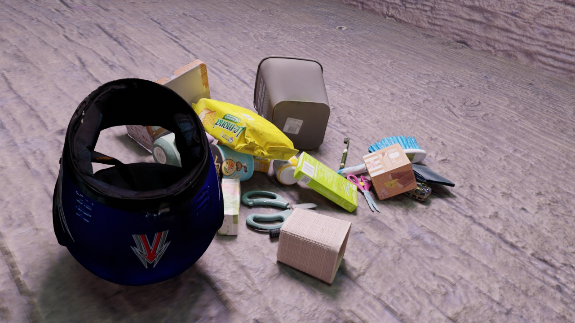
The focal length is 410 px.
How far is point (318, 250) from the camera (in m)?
0.703
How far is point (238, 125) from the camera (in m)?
0.911
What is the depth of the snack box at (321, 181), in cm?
93.0
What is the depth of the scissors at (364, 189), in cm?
98.4
